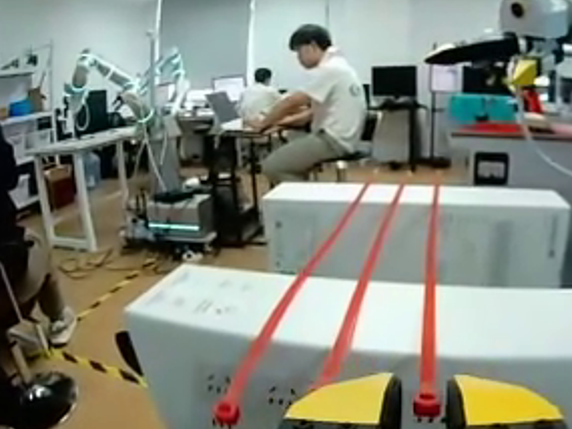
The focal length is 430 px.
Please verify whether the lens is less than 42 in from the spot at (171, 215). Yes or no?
No.
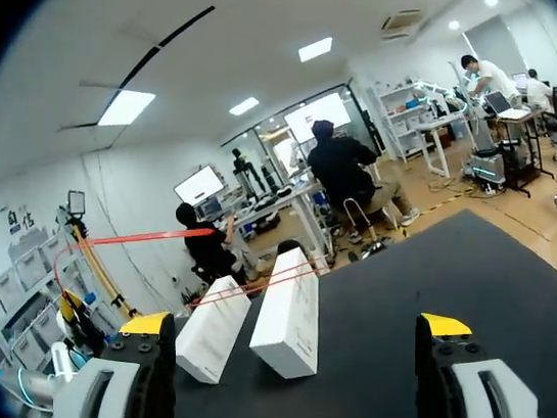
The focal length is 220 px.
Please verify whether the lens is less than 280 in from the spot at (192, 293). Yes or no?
Yes.
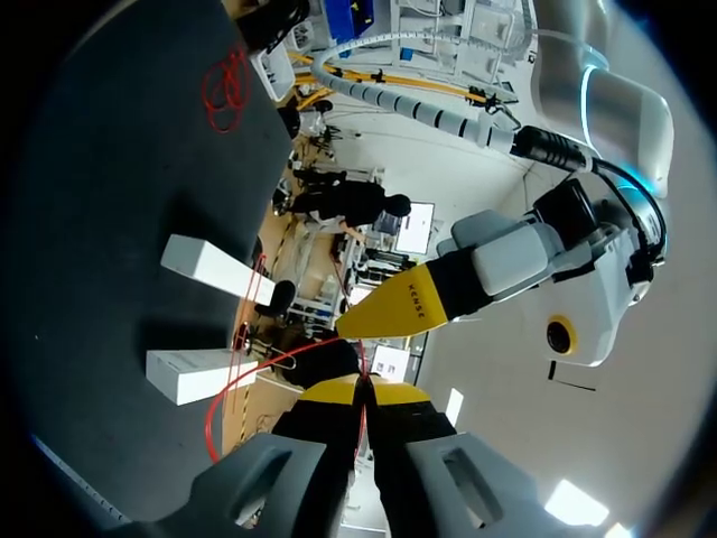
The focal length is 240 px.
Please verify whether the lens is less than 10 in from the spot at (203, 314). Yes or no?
No.
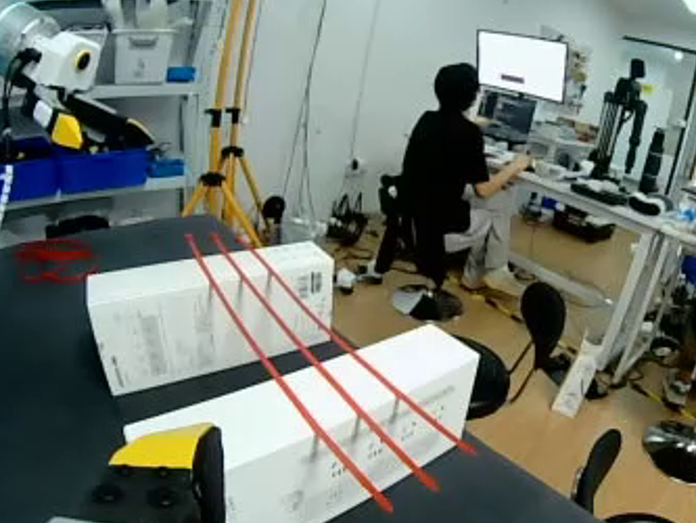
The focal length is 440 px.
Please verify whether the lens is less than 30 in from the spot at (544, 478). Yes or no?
No.
